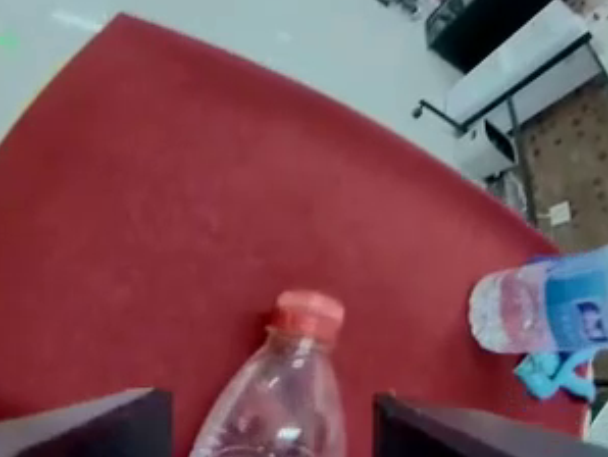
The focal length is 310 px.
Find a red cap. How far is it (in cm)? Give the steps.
Location: (302, 311)
Endpoints: (277, 306), (342, 323)
Apparent span = √((342 - 277)² + (323 - 306)²) = 67 px
Physical span ≈ 3.7 cm
Distance = focal length · physical span / apparent span = 310 · 3.7 / 67 = 17.1 cm
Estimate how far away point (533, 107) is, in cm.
118.9
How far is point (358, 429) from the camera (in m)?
0.168
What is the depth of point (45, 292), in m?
0.139
